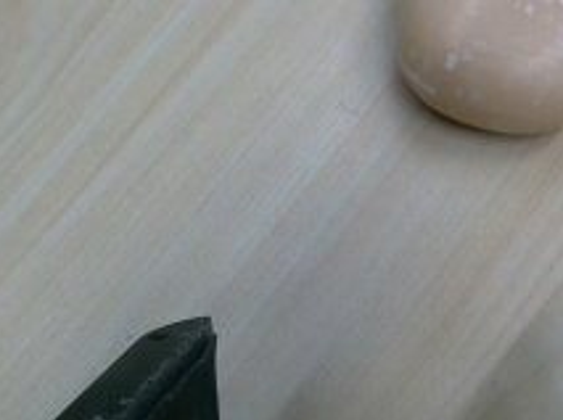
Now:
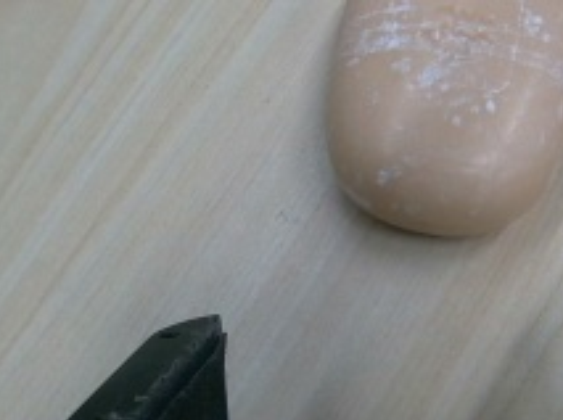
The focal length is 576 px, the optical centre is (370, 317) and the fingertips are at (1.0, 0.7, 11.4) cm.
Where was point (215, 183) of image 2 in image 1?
[277, 70]
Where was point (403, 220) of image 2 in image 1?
[464, 110]
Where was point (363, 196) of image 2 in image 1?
[428, 82]
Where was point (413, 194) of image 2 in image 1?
[479, 79]
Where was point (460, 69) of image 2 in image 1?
out of view
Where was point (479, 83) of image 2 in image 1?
out of view
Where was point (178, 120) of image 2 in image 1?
[244, 8]
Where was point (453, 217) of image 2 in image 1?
[515, 107]
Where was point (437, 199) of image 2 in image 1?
[502, 86]
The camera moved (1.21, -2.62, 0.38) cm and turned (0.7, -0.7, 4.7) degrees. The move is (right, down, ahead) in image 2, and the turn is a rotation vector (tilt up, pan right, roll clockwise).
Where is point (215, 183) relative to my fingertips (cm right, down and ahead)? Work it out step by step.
In image 1: (277, 70)
Lens distortion: small
Corrected for the turn = (277, 70) rotated by (-0.7, 0.7, -4.7) degrees = (265, 87)
Disparity in y = 87 - 183 = -96 px
Pixels from centre = 87 - 317 = -230 px
Depth = (focal length * move down - pixels from centre * move ahead) / disparity = (576 * (-2.62) - (-230) * 0.38) / (-96) = (-1509.12 - (-87.4)) / (-96) = -1421.72 / (-96) = 14.8 cm
Right of the camera = (x - centre x) * depth / focal length = (215 - 370) * 14.8 / 576 = -4.0 cm
Down from the camera = (y - centre y) * depth / focal length = (183 - 317) * 14.8 / 576 = -3.4 cm
Offset = (right, down, depth) - fingertips = (-4.0, -3.4, 14.8) - (1.0, 0.7, 11.4) = (-5.0, -4.1, 3.4) cm
Is that point where the fingertips would close? no
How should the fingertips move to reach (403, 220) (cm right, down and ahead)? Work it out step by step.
In image 1: (464, 110)
Lens distortion: small
Corrected for the turn = (464, 110) rotated by (-0.7, 0.7, -4.7) degrees = (454, 110)
Disparity in y = 110 - 220 = -110 px
Pixels from centre = 110 - 317 = -207 px
Depth = (focal length * move down - pixels from centre * move ahead) / disparity = (576 * (-2.62) - (-207) * 0.38) / (-110) = (-1509.12 - (-78.66)) / (-110) = -1430.46 / (-110) = 13.0 cm
Right of the camera = (x - centre x) * depth / focal length = (403 - 370) * 13.0 / 576 = 0.7 cm
Down from the camera = (y - centre y) * depth / focal length = (220 - 317) * 13.0 / 576 = -2.2 cm
Offset = (right, down, depth) - fingertips = (0.7, -2.2, 13.0) - (1.0, 0.7, 11.4) = (-0.3, -2.9, 1.6) cm
Is that point where the fingertips would close? no
